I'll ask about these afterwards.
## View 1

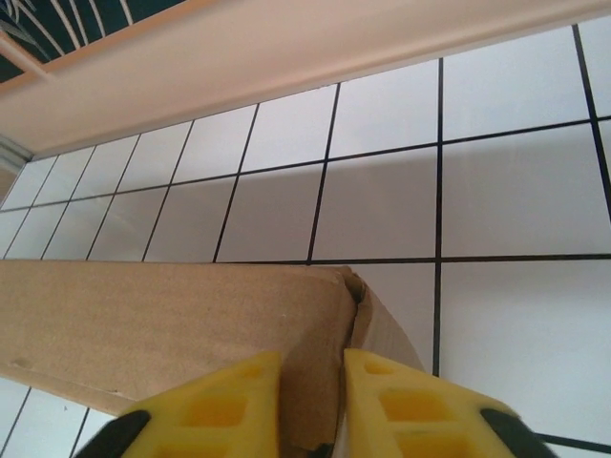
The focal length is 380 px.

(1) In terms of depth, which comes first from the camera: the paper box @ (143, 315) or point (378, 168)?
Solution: the paper box @ (143, 315)
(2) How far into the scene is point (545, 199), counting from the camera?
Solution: 24 centimetres
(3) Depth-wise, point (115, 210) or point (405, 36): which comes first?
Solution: point (405, 36)
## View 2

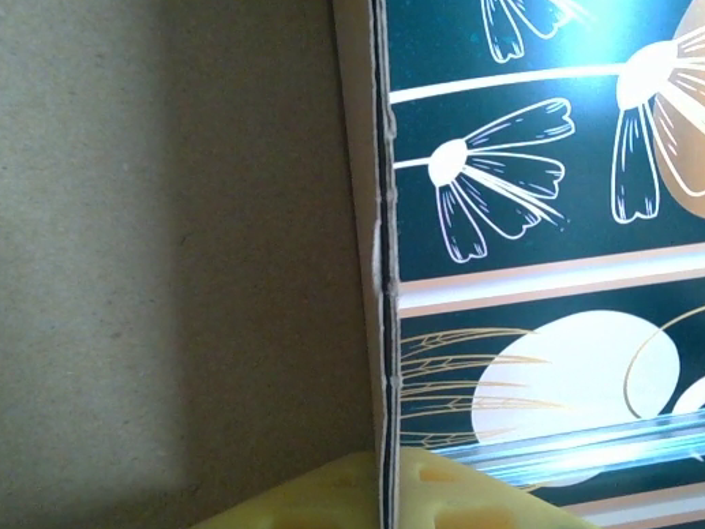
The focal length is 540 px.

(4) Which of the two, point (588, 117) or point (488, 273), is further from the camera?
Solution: point (488, 273)
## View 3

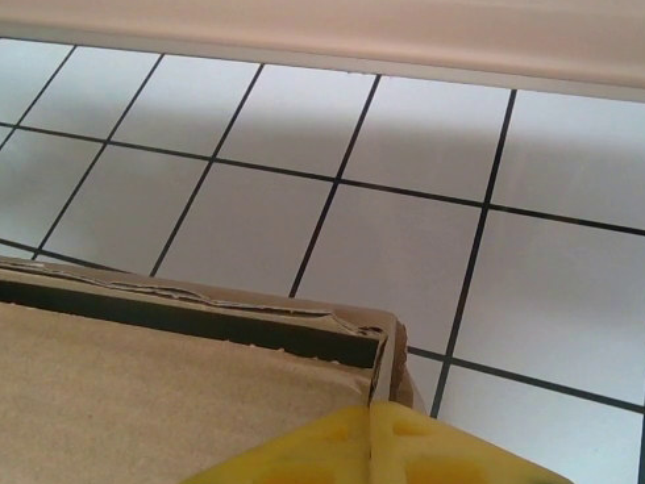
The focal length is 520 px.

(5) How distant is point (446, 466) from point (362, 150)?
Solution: 31 centimetres
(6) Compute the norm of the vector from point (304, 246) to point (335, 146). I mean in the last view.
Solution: 8 centimetres
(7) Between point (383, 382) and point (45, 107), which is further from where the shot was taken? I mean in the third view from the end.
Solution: point (45, 107)
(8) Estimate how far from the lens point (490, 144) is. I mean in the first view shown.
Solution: 28 centimetres
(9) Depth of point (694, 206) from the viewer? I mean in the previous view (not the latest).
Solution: 49 centimetres
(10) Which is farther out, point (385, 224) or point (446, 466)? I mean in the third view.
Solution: point (385, 224)
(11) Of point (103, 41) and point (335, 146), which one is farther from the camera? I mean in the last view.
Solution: point (103, 41)
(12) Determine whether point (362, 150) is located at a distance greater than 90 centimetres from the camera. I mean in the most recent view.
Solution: no
